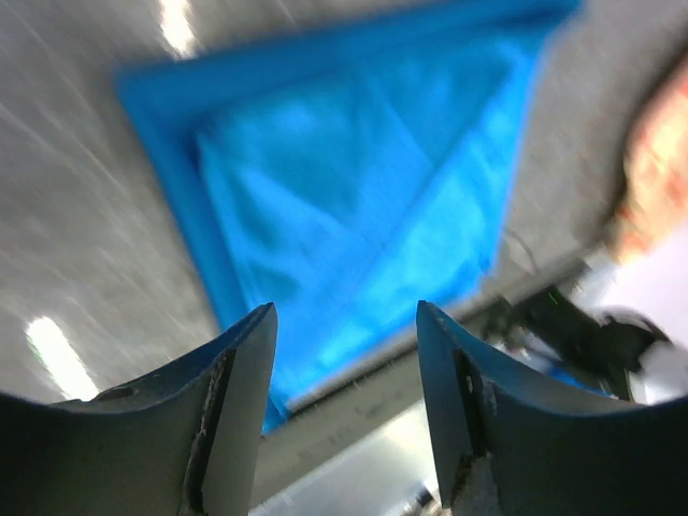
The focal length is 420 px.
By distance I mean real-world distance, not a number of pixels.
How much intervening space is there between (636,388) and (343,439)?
303mm

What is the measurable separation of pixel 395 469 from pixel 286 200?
52.2 centimetres

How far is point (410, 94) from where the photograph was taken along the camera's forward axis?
0.710 feet

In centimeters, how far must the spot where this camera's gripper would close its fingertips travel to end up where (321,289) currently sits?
11.5

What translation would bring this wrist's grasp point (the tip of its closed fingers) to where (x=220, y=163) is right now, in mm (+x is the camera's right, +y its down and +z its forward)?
(-51, -58, 22)

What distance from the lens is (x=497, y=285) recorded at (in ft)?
1.465

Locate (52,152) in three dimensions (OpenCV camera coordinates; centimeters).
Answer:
(-10.4, -3.8, 14.5)

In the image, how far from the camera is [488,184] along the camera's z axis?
0.315m

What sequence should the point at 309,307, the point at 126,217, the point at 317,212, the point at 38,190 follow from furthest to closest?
1. the point at 309,307
2. the point at 317,212
3. the point at 126,217
4. the point at 38,190

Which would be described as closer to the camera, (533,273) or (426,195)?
(426,195)

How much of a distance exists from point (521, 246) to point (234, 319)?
31.4 centimetres

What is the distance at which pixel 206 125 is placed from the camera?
0.157 m

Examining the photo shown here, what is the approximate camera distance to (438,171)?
0.870 feet

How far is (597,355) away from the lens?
45.6 cm

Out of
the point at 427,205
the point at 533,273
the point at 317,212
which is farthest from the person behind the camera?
the point at 533,273

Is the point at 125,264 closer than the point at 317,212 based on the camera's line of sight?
Yes

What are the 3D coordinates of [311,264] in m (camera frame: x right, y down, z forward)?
(-0.023, 0.003, 0.246)

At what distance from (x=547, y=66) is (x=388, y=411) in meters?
0.355

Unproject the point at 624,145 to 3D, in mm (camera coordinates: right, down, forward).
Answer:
(285, -119, 433)

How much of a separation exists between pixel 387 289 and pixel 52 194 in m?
0.218

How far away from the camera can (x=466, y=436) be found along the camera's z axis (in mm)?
87

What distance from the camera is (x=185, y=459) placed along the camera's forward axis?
0.224 ft

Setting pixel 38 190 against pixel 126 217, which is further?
pixel 126 217

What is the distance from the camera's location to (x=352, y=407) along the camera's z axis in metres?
0.404

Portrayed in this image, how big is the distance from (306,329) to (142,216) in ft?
0.428

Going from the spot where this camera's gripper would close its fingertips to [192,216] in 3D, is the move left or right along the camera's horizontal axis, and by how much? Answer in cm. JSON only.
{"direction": "left", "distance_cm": 6.4}

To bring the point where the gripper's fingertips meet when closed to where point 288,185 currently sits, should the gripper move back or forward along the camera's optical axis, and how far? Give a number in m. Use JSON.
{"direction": "forward", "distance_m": 0.055}
